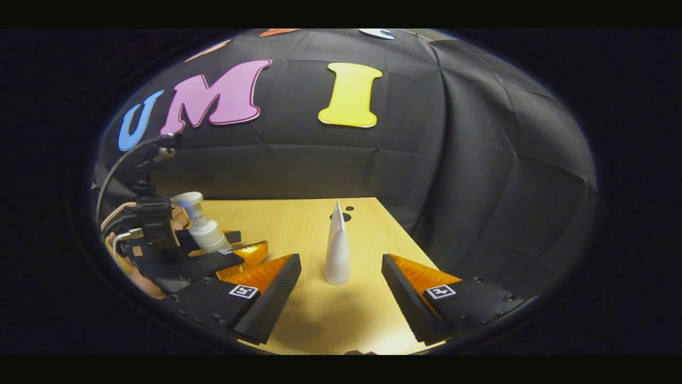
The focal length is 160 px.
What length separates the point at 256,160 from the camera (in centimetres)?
39.2

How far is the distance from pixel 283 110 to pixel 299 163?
181mm

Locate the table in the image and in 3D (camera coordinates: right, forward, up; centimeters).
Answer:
(298, 223), at (-10.1, 37.1, -5.0)

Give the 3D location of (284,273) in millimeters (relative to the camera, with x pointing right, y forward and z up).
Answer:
(-43, 105, -58)

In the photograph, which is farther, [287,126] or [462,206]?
[462,206]

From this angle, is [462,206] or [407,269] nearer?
[407,269]

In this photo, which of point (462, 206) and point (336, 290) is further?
point (462, 206)

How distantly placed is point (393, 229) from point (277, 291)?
34.3 cm

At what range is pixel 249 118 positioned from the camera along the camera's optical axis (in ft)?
0.988

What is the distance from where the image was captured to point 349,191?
52.8cm

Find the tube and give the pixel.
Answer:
[337,250]

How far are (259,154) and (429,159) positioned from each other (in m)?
0.566

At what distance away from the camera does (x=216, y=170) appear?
36.8 cm

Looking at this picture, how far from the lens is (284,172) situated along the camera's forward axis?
43.8cm

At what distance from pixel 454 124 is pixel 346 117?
430 mm

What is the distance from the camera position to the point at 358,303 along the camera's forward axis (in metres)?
0.184

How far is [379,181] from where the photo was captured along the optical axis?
1.709ft

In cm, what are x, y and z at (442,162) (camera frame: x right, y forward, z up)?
(39.6, 51.5, 18.9)

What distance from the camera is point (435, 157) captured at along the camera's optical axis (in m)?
0.502
